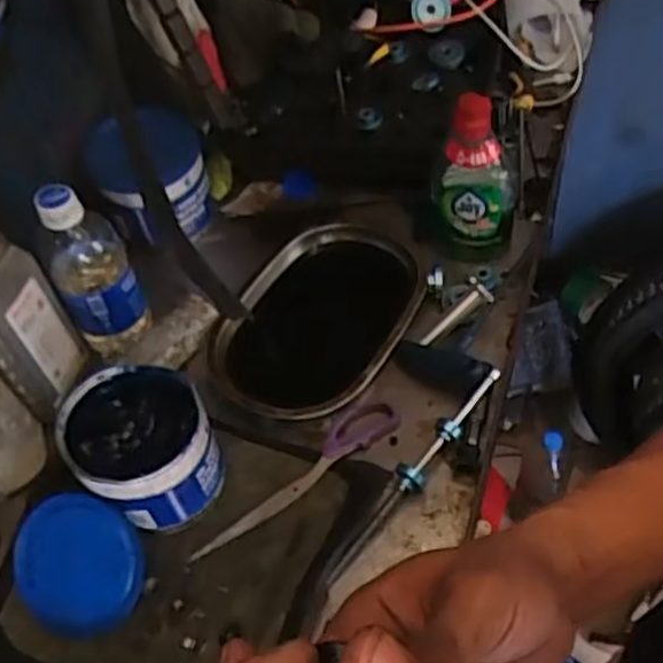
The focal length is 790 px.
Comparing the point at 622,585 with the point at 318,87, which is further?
the point at 318,87

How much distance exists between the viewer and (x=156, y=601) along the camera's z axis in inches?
22.99

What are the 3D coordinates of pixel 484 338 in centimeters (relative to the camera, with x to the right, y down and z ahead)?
(14.2, 0.8, 72.5)

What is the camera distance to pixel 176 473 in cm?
57.3

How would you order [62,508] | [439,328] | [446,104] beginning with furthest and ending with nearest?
1. [446,104]
2. [439,328]
3. [62,508]

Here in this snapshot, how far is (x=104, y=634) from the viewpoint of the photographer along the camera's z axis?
0.578 metres

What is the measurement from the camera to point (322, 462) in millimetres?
640

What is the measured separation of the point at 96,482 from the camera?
564 mm

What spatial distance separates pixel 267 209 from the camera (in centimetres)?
81.3

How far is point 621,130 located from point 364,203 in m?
0.510

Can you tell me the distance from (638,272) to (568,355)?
185 millimetres

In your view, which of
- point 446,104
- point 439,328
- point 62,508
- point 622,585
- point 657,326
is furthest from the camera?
point 657,326

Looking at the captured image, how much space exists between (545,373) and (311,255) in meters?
0.709

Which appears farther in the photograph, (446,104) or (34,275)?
(446,104)

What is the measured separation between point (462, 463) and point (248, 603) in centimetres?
19.2

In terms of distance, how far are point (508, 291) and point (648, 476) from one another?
386mm

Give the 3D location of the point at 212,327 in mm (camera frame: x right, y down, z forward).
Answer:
(-102, -1, 720)

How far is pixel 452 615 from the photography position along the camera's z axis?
10.36 inches

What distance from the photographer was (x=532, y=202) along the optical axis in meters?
0.785

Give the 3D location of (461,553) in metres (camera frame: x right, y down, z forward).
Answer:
(0.052, 0.088, 0.303)

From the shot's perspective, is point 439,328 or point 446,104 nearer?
point 439,328

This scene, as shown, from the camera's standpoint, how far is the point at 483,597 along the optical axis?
0.271 meters

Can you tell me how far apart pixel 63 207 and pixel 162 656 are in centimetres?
33.9
